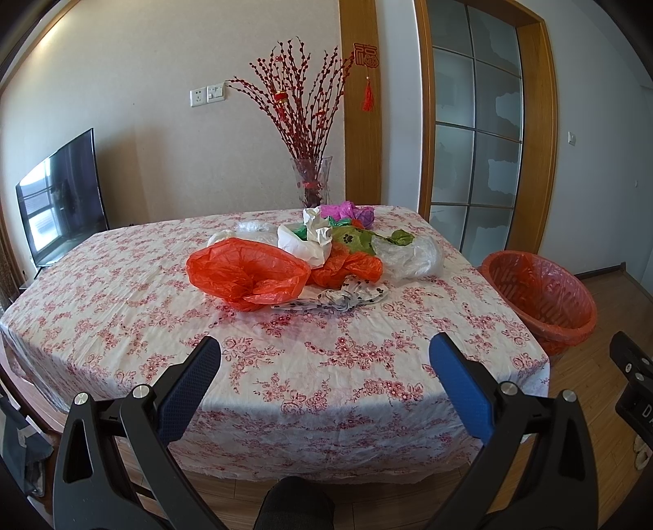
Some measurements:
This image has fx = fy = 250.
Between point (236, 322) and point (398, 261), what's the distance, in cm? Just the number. 24.0
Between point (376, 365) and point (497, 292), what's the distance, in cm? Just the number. 25.1
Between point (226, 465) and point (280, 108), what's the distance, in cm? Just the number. 83.6
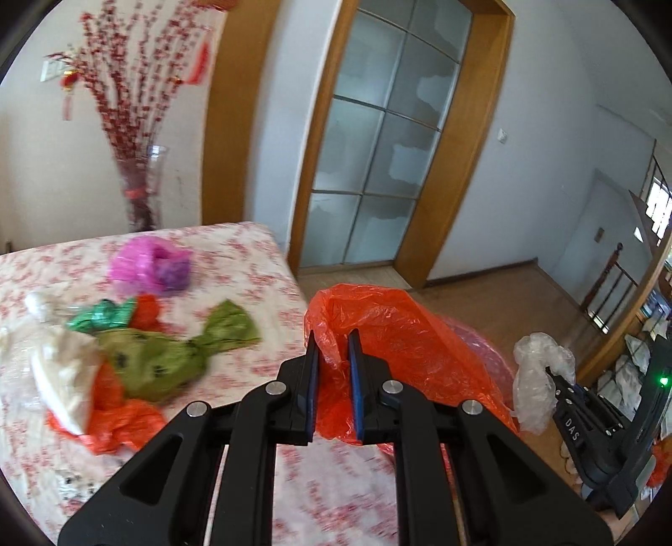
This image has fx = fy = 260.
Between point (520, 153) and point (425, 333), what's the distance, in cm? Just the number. 205.9
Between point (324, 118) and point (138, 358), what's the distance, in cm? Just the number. 88.7
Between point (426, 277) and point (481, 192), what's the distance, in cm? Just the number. 71.0
